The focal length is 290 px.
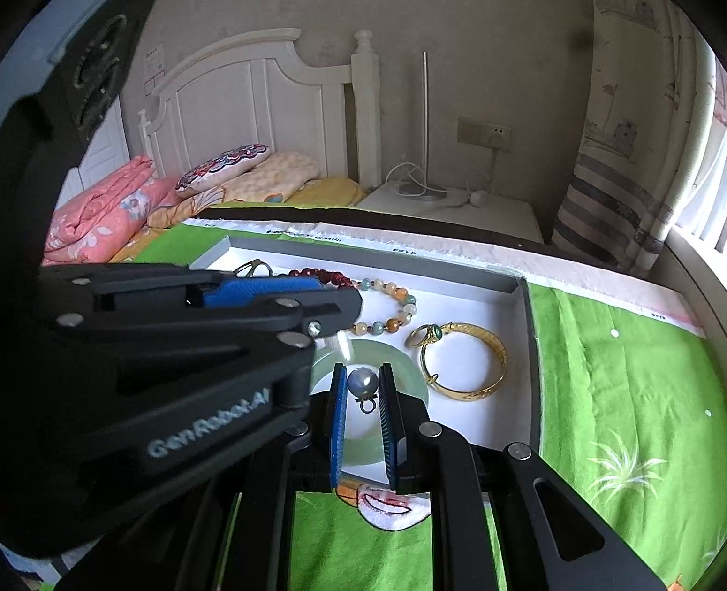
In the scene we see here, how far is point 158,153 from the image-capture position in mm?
1263

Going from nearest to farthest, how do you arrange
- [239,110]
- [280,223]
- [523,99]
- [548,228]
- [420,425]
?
[420,425]
[280,223]
[523,99]
[548,228]
[239,110]

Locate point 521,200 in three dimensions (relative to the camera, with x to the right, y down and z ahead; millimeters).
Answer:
(526, -318, 822)

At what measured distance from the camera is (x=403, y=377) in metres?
0.16

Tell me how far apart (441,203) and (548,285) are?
58.6cm

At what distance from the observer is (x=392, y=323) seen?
0.653 ft

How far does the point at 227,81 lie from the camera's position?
2.863 feet

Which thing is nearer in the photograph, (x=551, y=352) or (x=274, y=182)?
(x=551, y=352)

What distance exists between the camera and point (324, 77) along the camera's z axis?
77.5 centimetres

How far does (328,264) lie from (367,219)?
0.414ft

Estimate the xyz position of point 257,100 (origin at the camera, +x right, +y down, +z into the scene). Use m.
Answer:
(-0.417, -0.777, 0.902)

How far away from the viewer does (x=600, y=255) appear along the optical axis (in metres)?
0.49

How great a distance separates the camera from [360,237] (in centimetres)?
32.2

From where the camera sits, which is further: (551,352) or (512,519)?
(551,352)

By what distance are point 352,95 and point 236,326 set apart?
100.3 centimetres

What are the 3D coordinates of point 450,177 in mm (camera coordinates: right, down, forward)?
(288, -395, 877)

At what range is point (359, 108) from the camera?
2.640 feet

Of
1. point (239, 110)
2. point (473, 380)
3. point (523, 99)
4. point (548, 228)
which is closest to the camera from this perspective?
point (473, 380)

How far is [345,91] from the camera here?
80.1 cm

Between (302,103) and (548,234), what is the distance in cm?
97.4

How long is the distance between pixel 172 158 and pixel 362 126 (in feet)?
3.86

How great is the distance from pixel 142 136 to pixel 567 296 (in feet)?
6.93

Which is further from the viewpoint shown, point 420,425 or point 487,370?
point 487,370
